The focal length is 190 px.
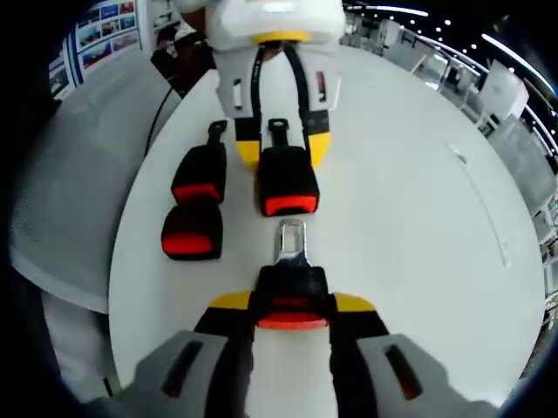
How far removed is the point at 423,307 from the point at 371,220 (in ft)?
0.350

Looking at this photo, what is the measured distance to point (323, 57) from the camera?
0.098 metres

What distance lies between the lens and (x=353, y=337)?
61 millimetres

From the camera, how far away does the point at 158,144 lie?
9.02 inches

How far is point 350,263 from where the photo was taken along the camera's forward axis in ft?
0.486

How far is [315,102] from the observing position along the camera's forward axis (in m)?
0.129

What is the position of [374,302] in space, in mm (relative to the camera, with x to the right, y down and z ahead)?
(75, 75, 130)

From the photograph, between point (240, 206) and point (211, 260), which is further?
point (240, 206)

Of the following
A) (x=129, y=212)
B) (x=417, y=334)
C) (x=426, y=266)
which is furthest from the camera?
(x=129, y=212)

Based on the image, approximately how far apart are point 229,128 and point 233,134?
0.72 inches

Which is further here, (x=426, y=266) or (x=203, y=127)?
(x=203, y=127)

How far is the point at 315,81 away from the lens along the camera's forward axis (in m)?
0.115

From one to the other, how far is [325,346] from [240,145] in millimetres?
181

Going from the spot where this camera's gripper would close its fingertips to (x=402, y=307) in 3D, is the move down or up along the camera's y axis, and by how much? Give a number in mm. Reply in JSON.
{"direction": "down", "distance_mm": 23}

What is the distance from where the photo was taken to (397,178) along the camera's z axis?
203 millimetres

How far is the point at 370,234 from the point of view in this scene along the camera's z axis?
0.162 metres

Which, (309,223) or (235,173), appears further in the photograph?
(235,173)

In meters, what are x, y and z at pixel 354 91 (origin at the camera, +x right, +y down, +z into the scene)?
(0.163, -0.288, 0.345)

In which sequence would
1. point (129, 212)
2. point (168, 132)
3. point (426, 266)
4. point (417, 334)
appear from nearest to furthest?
point (417, 334), point (426, 266), point (129, 212), point (168, 132)

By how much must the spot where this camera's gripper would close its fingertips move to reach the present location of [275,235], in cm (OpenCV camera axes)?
(-1.2, -4.3, 3.4)

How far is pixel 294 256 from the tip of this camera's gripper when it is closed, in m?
0.033

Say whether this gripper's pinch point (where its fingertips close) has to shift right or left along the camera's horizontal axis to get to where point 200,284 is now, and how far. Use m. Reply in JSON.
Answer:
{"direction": "left", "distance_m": 0.075}

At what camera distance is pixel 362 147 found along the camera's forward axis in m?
0.228

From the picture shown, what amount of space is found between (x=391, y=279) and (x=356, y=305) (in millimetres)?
80

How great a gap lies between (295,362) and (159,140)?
1.119 ft

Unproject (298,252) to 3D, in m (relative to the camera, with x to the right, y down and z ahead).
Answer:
(0.011, 0.031, 0.143)

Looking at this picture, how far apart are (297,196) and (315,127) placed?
6.3 cm
